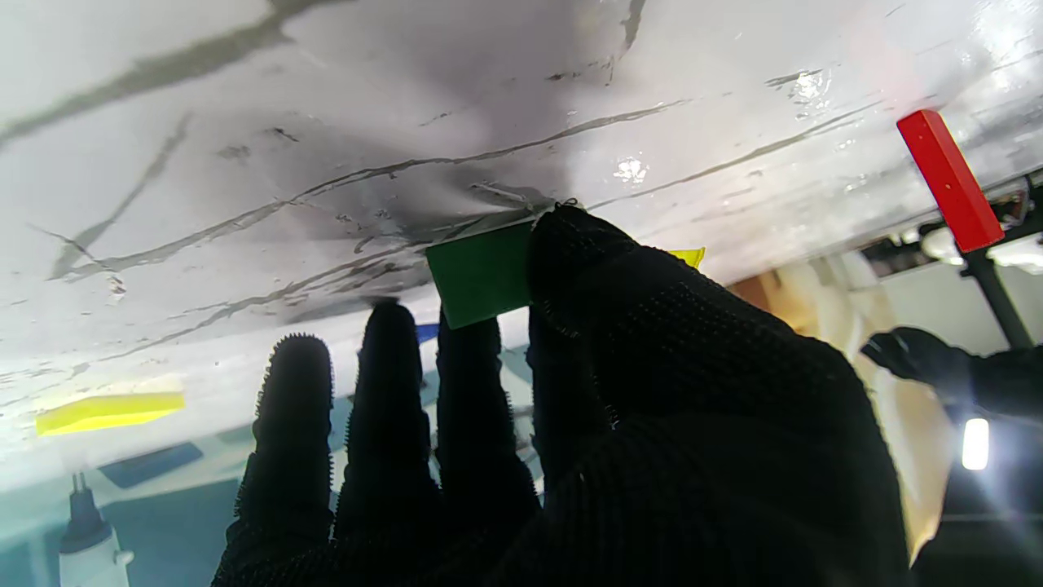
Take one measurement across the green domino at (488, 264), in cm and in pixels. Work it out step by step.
True span ≈ 1.7 cm
Endpoints: (479, 233), (504, 313)
Span in the image = √((504 - 479)² + (313 - 233)²) = 84 px
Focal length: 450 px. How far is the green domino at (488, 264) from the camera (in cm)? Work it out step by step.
Distance from the camera = focal length · true span / span in the image = 450 · 1.7 / 84 = 9.1 cm
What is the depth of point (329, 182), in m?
0.07
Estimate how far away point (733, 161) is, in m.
0.12
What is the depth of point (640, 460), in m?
0.04
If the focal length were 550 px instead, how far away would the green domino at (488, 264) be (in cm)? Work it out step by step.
Distance from the camera = focal length · true span / span in the image = 550 · 1.7 / 84 = 11.1 cm
